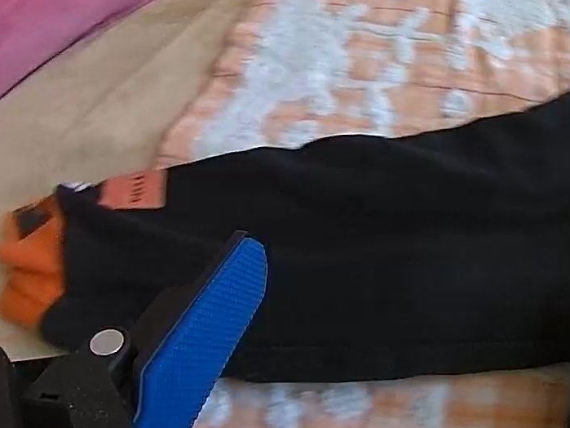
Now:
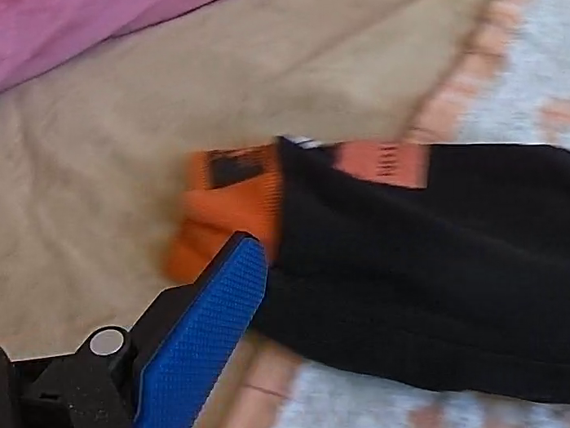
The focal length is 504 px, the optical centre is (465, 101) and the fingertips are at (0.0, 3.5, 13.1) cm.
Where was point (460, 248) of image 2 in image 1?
[184, 253]
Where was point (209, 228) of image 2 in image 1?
[22, 271]
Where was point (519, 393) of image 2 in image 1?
[261, 378]
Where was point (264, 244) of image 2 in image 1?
[55, 276]
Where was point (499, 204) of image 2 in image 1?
[219, 209]
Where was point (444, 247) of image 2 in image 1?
[172, 254]
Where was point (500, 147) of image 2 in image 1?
[222, 158]
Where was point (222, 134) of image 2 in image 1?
[29, 193]
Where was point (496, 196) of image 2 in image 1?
[216, 202]
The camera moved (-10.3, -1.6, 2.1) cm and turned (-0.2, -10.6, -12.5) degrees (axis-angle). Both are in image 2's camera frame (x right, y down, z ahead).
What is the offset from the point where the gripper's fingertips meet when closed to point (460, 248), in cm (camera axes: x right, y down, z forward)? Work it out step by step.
In image 1: (184, 253)
Lens distortion: too large to triangulate
Depth ≈ 20.5 cm
Right of the camera ≈ -0.2 cm
Down from the camera ≈ 6.2 cm
From the fingertips = (right, down, depth) − fingertips = (-0.2, 6.2, 20.5) − (0.0, 3.5, 13.1) = (-0.2, 2.7, 7.4) cm
Is that point where the fingertips would close? no
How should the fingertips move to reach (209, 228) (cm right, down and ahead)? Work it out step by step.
In image 1: (22, 271)
Lens distortion: too large to triangulate
Depth ≈ 20.6 cm
Right of the camera ≈ -11.8 cm
Down from the camera ≈ 5.8 cm
From the fingertips = (right, down, depth) − fingertips = (-11.8, 5.8, 20.6) − (0.0, 3.5, 13.1) = (-11.8, 2.3, 7.5) cm
Is that point where the fingertips would close? no
